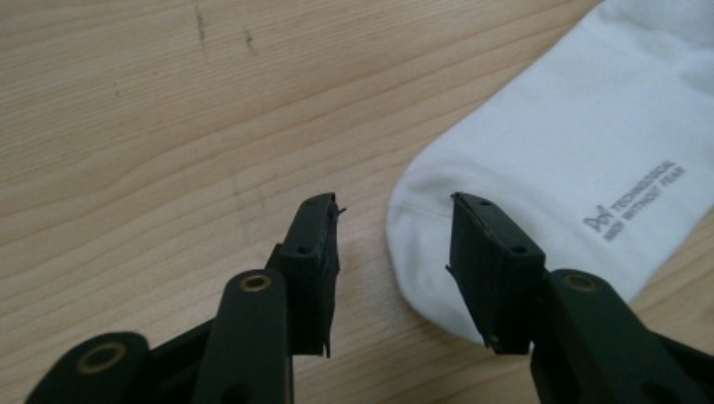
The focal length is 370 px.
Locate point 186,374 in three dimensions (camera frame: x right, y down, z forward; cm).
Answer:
(-3.0, 3.0, 6.4)

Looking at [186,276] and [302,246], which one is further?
[186,276]

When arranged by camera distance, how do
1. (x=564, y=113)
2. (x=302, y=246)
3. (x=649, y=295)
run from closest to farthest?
(x=302, y=246) < (x=649, y=295) < (x=564, y=113)

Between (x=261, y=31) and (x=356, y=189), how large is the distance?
0.092 metres

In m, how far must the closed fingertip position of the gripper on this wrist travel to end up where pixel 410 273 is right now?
0.017

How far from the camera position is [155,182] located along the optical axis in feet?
0.482

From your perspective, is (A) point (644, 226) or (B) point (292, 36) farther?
(B) point (292, 36)

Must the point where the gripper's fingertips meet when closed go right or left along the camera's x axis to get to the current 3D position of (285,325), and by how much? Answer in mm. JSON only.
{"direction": "left", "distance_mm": 21}

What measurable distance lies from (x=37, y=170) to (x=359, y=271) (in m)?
0.143

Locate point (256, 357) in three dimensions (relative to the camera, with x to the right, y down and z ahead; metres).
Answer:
(-0.015, 0.023, 0.053)

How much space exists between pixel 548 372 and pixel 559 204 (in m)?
0.082

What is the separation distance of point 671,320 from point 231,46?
0.200m

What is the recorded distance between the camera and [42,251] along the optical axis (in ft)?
0.461

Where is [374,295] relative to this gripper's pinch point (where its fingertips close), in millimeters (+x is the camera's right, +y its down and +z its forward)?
(-4, 25, 13)

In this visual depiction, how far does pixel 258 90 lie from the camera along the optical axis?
0.158m

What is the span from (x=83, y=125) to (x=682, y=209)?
0.787 ft

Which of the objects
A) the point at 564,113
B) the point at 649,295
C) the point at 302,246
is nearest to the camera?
the point at 302,246

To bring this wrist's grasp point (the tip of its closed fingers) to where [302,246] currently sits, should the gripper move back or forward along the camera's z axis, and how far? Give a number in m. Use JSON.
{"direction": "back", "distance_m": 0.038}

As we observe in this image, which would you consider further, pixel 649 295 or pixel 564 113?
pixel 564 113

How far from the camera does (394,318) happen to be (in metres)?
0.123

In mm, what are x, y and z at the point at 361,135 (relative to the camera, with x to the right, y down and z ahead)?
(2, -27, 147)

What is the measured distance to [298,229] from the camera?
0.271 feet

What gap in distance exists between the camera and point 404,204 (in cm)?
12.2

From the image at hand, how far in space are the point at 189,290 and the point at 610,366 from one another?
126 mm

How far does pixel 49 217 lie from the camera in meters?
0.145

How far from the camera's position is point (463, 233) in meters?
0.088

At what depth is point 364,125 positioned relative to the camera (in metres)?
0.149
